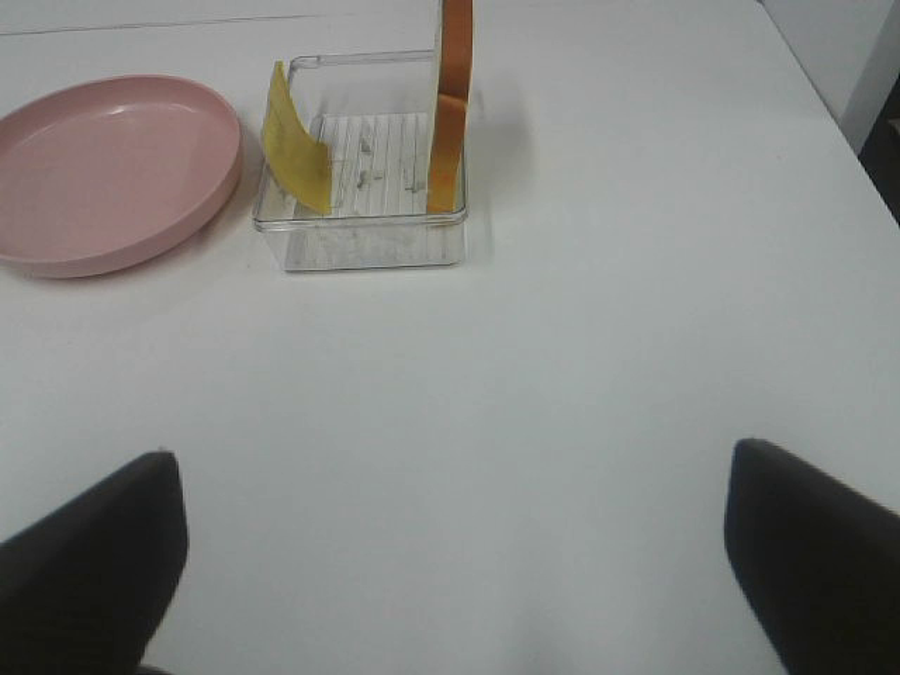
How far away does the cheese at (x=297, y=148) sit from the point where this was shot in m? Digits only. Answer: 0.50
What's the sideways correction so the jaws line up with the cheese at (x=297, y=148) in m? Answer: left by 0.10
